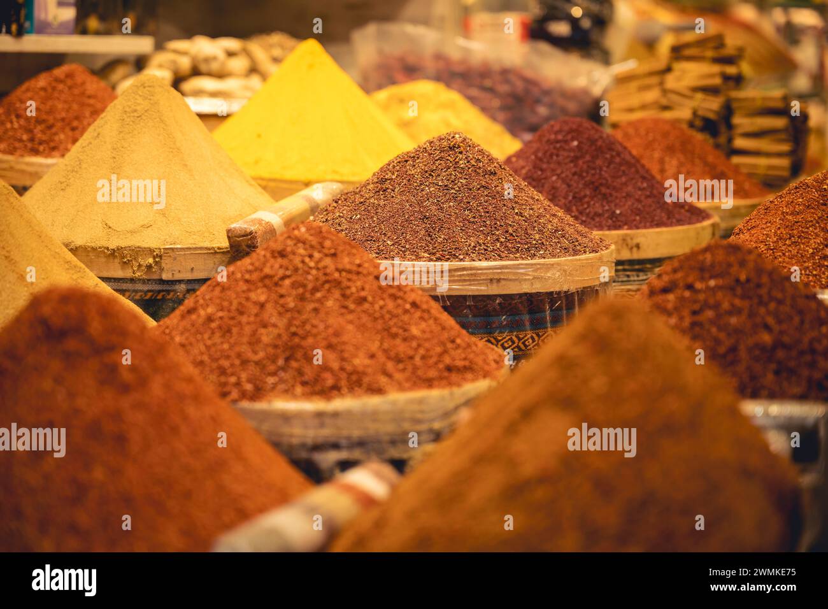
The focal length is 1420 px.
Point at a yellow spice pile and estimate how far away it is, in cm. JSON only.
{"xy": [140, 159], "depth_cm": 191.6}
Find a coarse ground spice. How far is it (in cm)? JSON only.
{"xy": [595, 483], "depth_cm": 121.3}
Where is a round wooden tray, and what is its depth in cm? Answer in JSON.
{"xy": [360, 426], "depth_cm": 134.5}
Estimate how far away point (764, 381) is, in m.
1.38
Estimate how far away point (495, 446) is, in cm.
123.1
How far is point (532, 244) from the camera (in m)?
1.76
